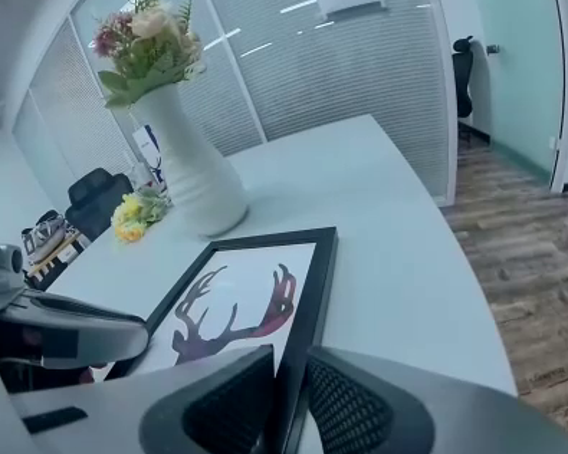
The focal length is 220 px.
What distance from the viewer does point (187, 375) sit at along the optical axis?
0.227 ft

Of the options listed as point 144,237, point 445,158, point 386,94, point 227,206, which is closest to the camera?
point 227,206

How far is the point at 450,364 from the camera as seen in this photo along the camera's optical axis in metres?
0.084

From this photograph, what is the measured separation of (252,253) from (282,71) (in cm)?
128.7

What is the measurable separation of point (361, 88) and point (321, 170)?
103.6 cm

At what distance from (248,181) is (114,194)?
1.496 m

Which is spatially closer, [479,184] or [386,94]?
[386,94]

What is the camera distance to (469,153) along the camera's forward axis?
185.5cm

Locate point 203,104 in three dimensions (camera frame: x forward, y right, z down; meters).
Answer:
(1.294, -0.525, -0.809)

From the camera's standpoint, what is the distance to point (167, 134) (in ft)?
0.790

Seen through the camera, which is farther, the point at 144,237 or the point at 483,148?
the point at 483,148

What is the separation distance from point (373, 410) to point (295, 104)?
4.585 feet

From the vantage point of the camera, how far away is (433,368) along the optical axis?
86 mm

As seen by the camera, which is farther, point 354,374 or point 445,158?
point 445,158

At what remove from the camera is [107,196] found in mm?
1354

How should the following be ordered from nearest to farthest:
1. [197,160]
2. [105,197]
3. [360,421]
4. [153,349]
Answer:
[360,421]
[153,349]
[197,160]
[105,197]

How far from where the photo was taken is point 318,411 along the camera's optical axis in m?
0.085

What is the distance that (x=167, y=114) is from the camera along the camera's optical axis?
0.233 metres

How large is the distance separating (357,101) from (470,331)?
132.8 cm

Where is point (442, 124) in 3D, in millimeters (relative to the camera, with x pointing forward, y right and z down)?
(1060, 926, -628)

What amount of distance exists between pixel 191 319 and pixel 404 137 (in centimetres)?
143.3

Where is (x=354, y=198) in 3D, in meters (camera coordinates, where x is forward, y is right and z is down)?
(0.258, 0.086, -0.035)

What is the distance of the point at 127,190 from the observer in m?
1.463
